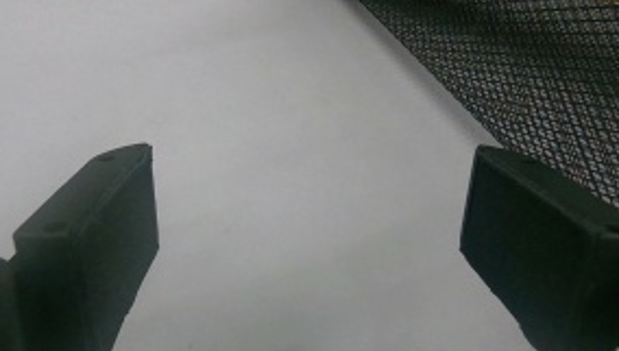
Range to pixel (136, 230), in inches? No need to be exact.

About 4 inches

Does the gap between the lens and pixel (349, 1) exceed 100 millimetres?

Yes

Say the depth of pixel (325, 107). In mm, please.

About 206 millimetres

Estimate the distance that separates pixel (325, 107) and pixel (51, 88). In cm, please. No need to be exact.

About 12 centimetres

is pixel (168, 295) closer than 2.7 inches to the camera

No

